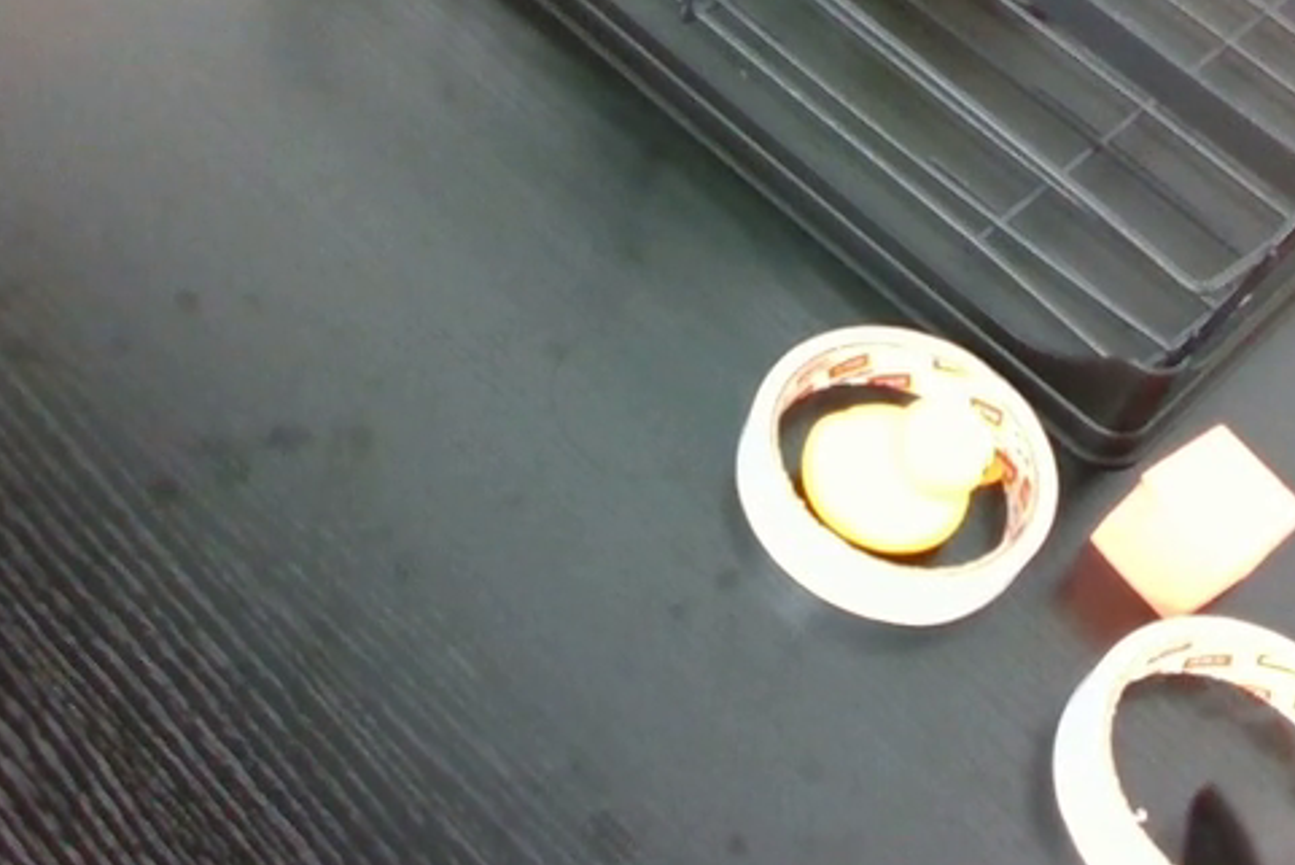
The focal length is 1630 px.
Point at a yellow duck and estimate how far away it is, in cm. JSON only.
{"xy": [892, 472], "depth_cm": 46.9}
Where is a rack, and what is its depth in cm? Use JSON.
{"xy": [1078, 87], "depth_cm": 60.1}
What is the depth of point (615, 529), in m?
0.473
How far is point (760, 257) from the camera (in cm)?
53.8
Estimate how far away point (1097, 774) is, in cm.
43.9
